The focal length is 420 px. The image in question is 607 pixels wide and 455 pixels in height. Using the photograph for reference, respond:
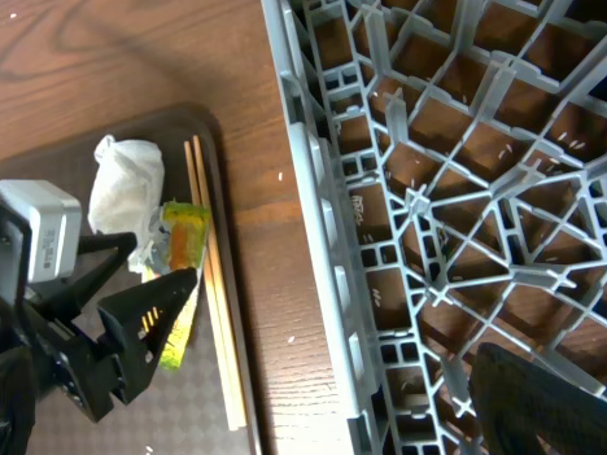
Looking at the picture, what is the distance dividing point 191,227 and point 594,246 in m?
0.260

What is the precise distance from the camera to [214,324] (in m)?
0.336

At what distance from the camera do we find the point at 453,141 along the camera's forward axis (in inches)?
12.04

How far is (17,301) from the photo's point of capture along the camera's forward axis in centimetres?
18.7

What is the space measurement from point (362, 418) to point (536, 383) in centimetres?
16.1

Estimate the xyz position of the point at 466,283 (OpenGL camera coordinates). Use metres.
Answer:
(0.104, -0.036, -0.284)

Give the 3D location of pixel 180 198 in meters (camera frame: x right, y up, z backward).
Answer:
(-0.107, 0.025, -0.356)

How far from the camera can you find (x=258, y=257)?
339mm

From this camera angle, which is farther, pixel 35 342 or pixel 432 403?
pixel 35 342

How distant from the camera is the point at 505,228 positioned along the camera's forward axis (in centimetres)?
28.5

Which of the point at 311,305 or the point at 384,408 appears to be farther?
the point at 311,305

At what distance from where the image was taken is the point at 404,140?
0.969 ft

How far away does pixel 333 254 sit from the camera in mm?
236

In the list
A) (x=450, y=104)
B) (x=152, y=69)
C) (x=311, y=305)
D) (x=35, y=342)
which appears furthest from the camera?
(x=152, y=69)

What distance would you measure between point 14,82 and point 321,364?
42.7cm

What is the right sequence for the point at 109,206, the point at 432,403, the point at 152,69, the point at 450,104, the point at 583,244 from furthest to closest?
the point at 152,69 → the point at 109,206 → the point at 450,104 → the point at 583,244 → the point at 432,403

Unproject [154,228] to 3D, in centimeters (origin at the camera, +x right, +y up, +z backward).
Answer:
(-11.2, -0.1, -30.7)

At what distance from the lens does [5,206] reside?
0.184 m

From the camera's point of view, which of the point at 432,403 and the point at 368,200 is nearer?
the point at 432,403

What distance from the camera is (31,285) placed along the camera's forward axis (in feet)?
0.713

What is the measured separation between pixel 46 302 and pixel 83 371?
1.97 inches

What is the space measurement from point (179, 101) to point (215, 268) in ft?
0.508
